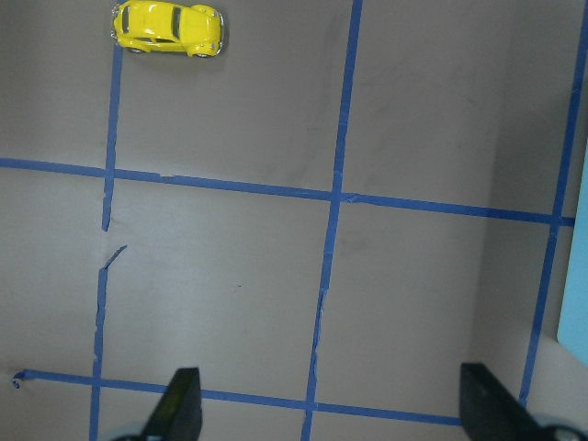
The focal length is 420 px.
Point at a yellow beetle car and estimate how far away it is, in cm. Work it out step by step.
Location: (145, 27)
Edge pixels: (112, 24), (223, 31)
Apparent size = sqrt((223 - 112)^2 + (31 - 24)^2) = 111 px
Physical size: about 11.0 cm
Depth = focal length * physical size / apparent size = 420 * 11.0 / 111 = 41.6 cm
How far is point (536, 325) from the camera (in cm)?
46.7
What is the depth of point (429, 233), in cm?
45.9
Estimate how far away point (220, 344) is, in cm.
47.8
